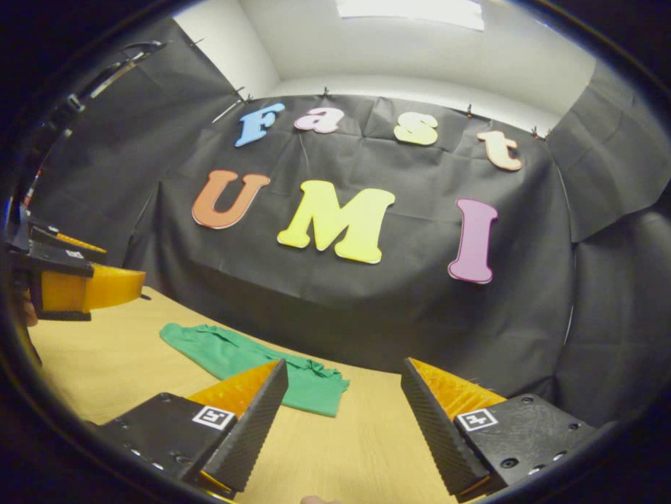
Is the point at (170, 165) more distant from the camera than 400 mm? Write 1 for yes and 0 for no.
1
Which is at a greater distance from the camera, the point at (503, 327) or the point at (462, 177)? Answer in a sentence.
It would be the point at (462, 177).
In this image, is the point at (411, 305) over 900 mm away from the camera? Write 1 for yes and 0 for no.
0
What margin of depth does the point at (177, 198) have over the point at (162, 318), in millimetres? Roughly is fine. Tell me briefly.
About 319 mm further away.
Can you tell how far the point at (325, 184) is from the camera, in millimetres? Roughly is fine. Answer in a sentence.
It's about 824 mm away.
